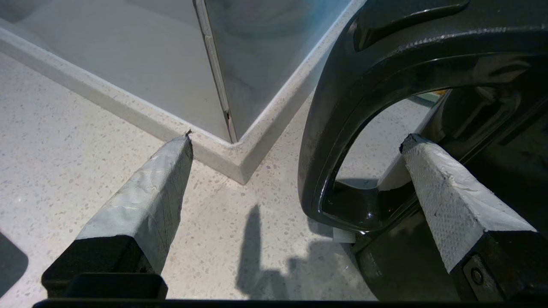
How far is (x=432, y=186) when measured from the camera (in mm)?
109

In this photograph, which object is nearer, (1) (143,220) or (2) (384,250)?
(1) (143,220)

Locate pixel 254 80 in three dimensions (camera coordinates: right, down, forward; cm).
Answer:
(-1.9, -7.1, 24.6)

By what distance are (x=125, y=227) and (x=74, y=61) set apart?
342 millimetres

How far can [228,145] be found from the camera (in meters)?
0.27

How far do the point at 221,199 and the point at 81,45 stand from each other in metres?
0.22

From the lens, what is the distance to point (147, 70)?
24.5 centimetres

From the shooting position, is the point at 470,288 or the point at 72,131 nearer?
the point at 470,288

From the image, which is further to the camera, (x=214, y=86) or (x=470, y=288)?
(x=214, y=86)

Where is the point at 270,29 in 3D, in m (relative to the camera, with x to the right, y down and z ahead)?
(-0.004, -0.110, 0.232)

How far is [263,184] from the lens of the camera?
0.968ft

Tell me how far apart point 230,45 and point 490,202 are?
0.17 meters

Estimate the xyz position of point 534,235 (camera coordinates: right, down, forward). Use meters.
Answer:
(0.074, 0.022, 0.080)

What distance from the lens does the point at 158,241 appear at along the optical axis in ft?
0.31

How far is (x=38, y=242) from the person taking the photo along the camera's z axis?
264 mm

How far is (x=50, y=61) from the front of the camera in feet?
1.13

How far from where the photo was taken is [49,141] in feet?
1.08

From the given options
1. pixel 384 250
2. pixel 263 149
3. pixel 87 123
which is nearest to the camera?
pixel 384 250

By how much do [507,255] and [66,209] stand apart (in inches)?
13.66

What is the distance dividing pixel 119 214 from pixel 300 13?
0.851 ft

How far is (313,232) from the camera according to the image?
0.27m

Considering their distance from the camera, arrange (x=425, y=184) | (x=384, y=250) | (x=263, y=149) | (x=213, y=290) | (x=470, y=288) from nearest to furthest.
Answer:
(x=470, y=288) < (x=425, y=184) < (x=384, y=250) < (x=213, y=290) < (x=263, y=149)

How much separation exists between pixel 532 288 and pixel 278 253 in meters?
0.21
